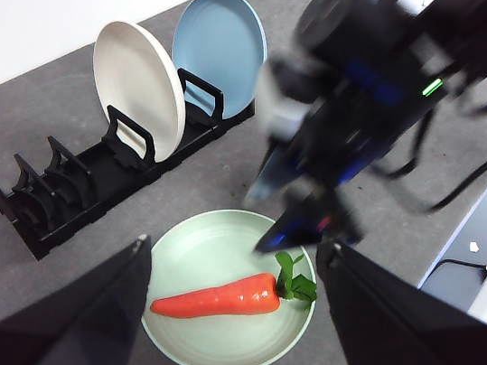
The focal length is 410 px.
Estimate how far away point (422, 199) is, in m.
0.569
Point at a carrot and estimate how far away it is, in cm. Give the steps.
Pixel: (254, 294)
Edge pixels: (156, 312), (301, 275)
Span in the image = sqrt((301 - 156)^2 + (312 - 275)^2) = 150 px
Physical span: about 16.6 cm
Distance = focal length * physical span / span in the image = 410 * 16.6 / 150 = 45.4 cm
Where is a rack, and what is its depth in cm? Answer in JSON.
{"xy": [51, 204], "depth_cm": 55.1}
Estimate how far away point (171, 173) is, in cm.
62.0
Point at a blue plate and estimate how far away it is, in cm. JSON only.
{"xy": [220, 46], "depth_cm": 67.4}
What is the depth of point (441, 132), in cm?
66.1
